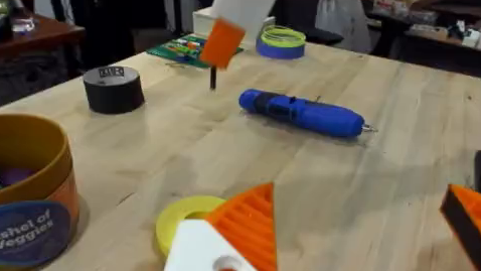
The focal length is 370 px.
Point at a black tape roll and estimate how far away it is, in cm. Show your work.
Position in the image: (112, 88)
Endpoints: (86, 94), (141, 84)
Span in the image = √((141 − 86)² + (94 − 84)²) = 56 px
True span ≈ 8.4 cm
Distance from the camera = focal length × true span ÷ span in the image = 370 × 8.4 ÷ 56 = 55.5 cm
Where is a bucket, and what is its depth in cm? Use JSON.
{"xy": [15, 207], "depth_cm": 28.1}
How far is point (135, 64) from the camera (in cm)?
75.7
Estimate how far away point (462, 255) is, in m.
0.39
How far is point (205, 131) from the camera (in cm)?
55.9
